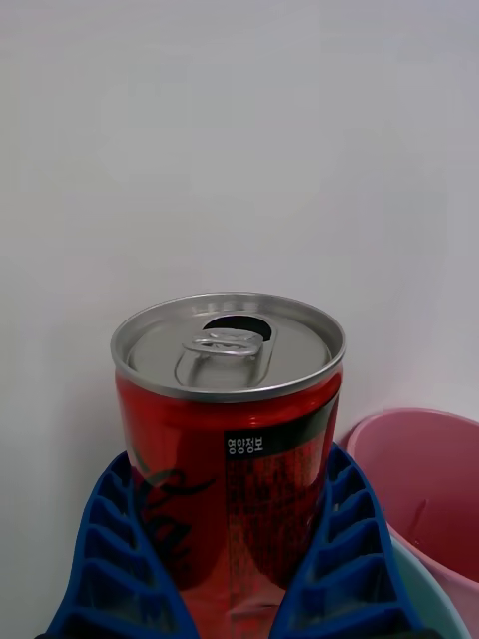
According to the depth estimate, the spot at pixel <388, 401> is 34.9 centimetres from the camera.
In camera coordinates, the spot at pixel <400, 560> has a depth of 22.9 centimetres.
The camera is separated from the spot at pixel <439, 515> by 37.1 centimetres.
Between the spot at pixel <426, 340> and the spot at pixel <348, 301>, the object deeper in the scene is the spot at pixel <426, 340>.
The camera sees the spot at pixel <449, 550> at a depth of 36.3 centimetres.
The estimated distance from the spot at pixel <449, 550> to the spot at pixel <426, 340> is 20.0 centimetres.
